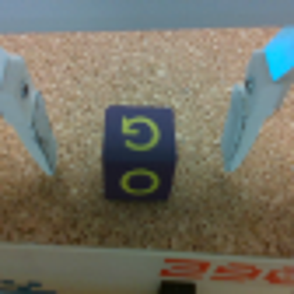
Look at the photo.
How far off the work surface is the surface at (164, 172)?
0.026 m
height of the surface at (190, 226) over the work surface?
0.000 m
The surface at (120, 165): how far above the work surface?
0.030 m
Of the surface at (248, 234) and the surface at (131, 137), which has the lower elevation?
the surface at (248, 234)
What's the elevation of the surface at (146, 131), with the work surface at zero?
0.035 m
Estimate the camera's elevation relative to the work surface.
0.170 m
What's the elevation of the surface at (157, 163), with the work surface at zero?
0.032 m
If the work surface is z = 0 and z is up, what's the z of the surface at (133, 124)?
0.035 m
